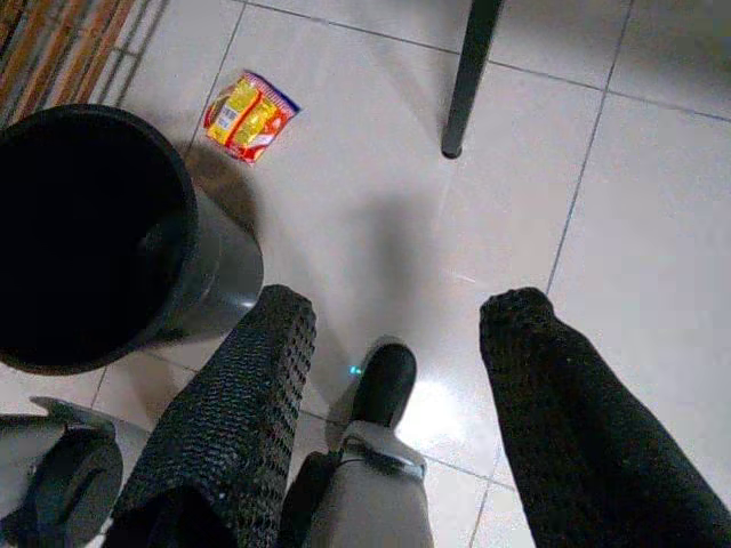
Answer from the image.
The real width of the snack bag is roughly 107 millimeters.
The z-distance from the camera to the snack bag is 674 millimeters.
